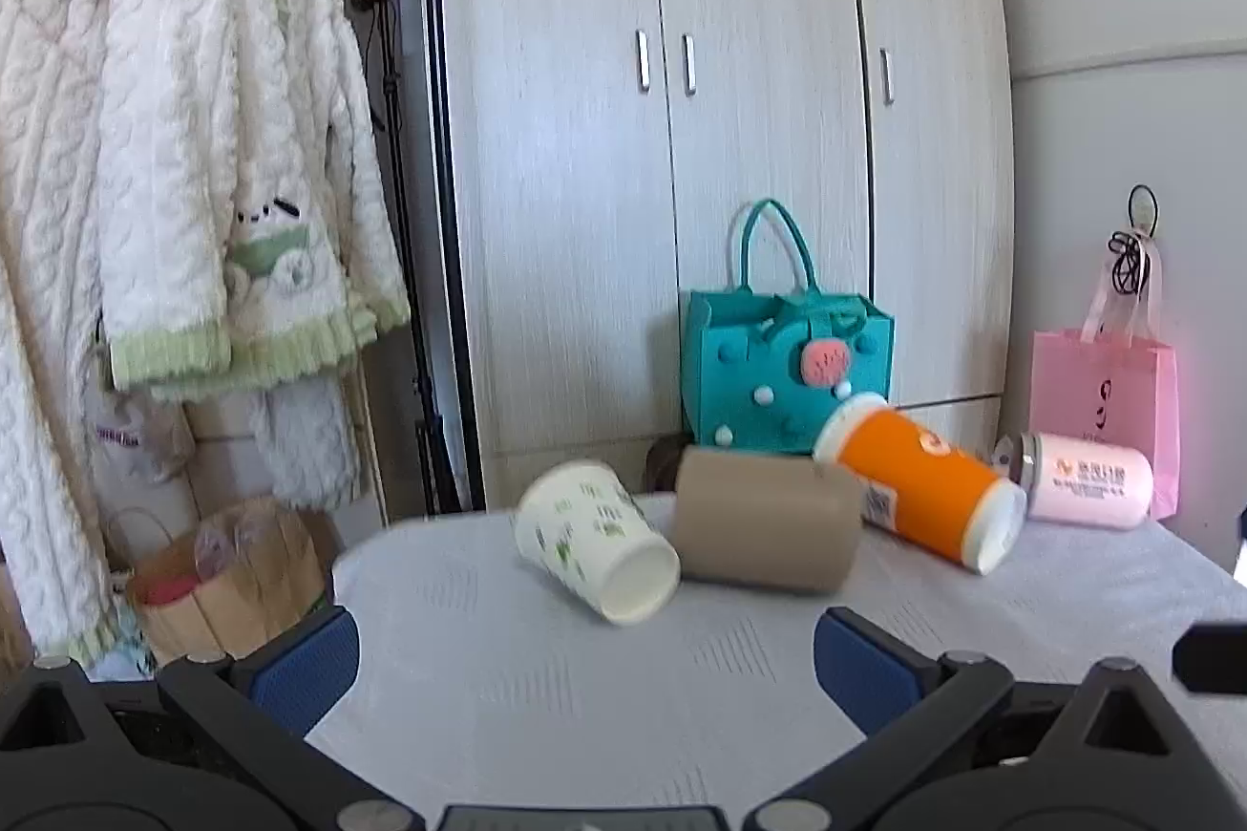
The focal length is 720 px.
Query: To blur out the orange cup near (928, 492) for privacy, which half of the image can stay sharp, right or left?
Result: left
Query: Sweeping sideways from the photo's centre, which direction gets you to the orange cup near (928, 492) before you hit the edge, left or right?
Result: right
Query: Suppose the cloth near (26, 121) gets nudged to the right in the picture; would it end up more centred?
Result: yes
